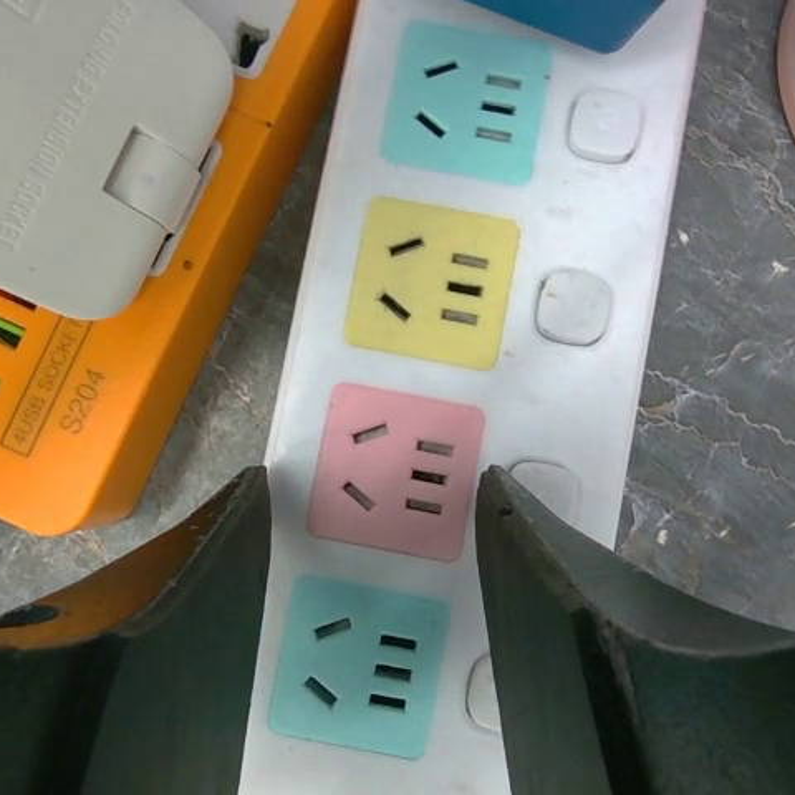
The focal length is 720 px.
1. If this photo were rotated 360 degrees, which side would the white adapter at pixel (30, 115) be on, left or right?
Left.
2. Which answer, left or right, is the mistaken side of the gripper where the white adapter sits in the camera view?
Right.
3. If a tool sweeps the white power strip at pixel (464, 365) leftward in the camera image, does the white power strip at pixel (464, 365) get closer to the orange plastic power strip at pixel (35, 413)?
Yes.
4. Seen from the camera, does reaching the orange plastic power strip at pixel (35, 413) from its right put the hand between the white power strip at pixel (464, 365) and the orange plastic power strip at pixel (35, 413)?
Yes.
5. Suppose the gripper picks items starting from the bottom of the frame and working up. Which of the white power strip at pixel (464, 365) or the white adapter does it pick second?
The white adapter.
